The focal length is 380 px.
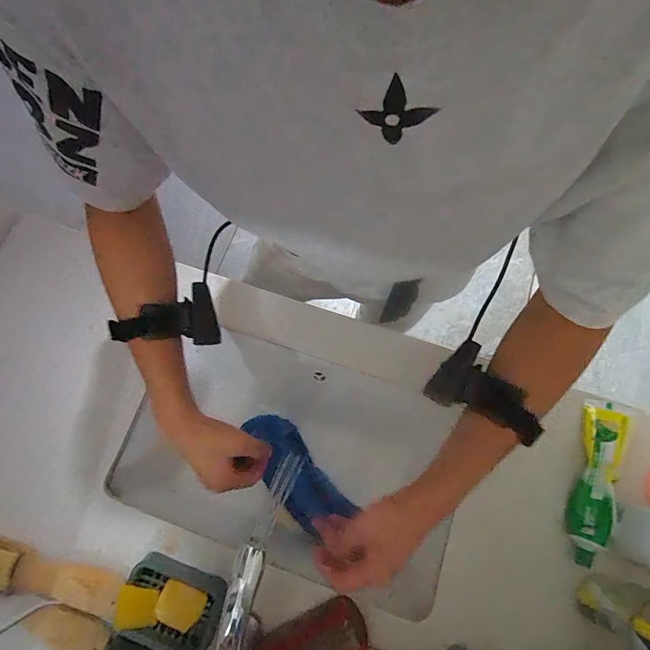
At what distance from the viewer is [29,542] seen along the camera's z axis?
489 mm

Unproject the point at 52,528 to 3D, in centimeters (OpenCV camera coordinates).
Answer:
(-35.9, 26.9, 50.2)

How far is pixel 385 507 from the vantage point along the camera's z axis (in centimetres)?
37.1

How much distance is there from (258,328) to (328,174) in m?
0.33

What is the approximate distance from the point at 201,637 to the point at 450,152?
1.851ft

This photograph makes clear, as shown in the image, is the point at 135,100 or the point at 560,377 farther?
the point at 560,377

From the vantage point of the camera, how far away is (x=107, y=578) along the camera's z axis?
0.48 meters

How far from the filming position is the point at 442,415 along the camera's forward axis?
19.55 inches

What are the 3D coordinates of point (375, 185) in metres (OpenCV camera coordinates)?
(0.037, -0.100, 0.276)

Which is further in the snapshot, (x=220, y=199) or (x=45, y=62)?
(x=220, y=199)

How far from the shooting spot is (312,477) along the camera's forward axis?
0.58m

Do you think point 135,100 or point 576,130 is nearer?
point 576,130

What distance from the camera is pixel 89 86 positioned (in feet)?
0.79

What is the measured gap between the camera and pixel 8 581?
461mm

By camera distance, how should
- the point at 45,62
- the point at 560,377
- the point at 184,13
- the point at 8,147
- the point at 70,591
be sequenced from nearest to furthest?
1. the point at 184,13
2. the point at 45,62
3. the point at 560,377
4. the point at 70,591
5. the point at 8,147

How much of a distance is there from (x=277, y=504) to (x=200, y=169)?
1.517 feet

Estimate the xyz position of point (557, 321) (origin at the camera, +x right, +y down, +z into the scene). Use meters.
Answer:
(0.207, -0.003, 0.342)

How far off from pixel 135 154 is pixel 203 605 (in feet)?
1.63

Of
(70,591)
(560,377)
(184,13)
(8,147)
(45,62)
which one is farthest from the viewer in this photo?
(8,147)

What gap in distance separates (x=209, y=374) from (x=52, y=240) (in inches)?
15.94

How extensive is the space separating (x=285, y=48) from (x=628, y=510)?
58.7 cm

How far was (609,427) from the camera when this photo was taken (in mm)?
498

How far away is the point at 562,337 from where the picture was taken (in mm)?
336
